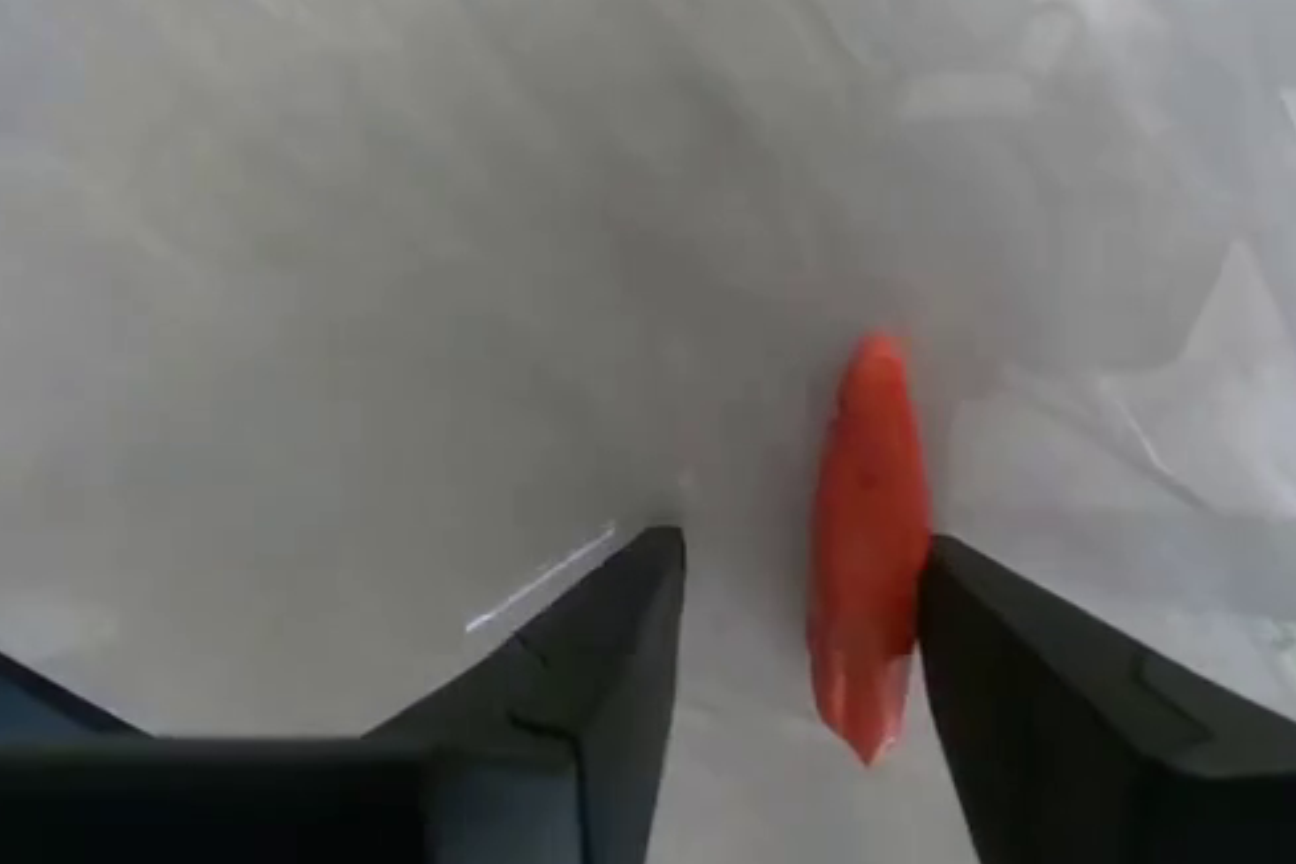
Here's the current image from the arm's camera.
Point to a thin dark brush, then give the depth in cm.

Not in this picture

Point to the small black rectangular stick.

Not in this picture

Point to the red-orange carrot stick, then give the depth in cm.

x=870, y=544, 10 centimeters

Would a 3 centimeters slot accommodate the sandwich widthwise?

Can't see any sandwich

